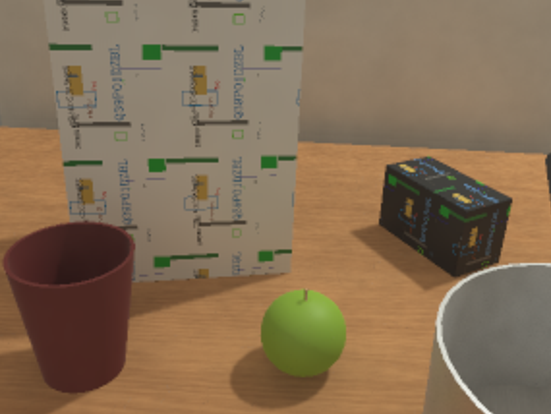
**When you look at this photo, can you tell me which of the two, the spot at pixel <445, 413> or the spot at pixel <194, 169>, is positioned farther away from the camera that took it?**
The spot at pixel <194, 169>.

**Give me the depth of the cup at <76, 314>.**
0.423 metres.

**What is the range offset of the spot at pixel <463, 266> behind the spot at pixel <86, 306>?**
0.198 metres.

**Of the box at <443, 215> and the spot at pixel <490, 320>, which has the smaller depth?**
The spot at pixel <490, 320>.

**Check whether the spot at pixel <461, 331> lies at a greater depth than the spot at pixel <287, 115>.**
No.

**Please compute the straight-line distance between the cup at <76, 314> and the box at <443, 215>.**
0.375 metres.

